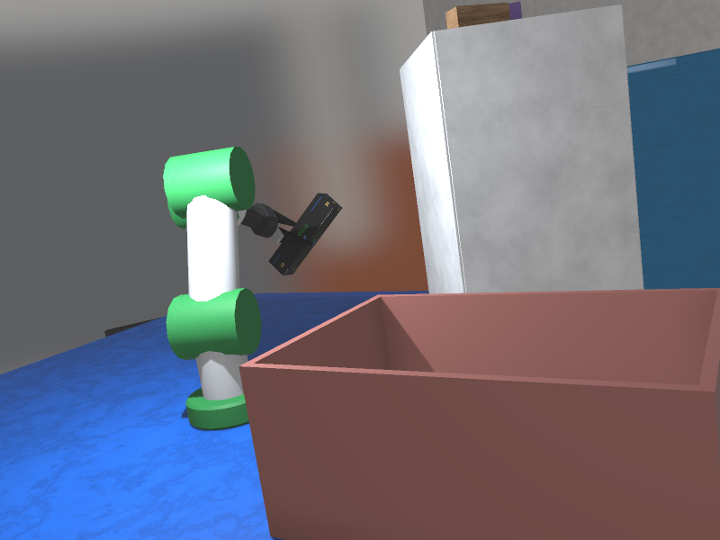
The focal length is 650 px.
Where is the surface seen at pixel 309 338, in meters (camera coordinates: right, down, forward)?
(-0.052, 0.071, 0.666)

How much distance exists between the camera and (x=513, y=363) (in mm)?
723

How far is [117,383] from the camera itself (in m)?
1.20

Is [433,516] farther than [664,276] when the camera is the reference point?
No

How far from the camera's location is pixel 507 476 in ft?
1.55

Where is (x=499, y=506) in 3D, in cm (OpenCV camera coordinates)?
(10.3, 17.5, 48.2)

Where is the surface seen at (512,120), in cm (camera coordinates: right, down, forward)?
(19.1, -18.8, 81.4)

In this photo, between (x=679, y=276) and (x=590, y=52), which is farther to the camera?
(x=679, y=276)

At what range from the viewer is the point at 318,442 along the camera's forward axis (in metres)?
0.56

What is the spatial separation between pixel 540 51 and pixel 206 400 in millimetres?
645

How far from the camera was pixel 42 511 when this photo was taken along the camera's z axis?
2.417 ft

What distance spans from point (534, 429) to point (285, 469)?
0.24 m

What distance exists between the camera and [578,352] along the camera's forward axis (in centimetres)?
68.3

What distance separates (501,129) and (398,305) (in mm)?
258

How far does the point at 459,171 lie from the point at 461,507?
1.465 feet

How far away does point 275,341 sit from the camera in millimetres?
1326

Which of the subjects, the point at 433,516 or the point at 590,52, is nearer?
the point at 433,516

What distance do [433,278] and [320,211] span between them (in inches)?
14.19

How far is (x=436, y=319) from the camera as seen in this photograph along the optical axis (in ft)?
2.49

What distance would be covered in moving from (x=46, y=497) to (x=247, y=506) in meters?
0.27

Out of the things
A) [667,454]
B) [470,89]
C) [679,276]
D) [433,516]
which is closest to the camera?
[667,454]

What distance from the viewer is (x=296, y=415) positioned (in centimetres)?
56.6

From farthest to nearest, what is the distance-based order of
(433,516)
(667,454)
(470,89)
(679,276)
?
1. (679,276)
2. (470,89)
3. (433,516)
4. (667,454)
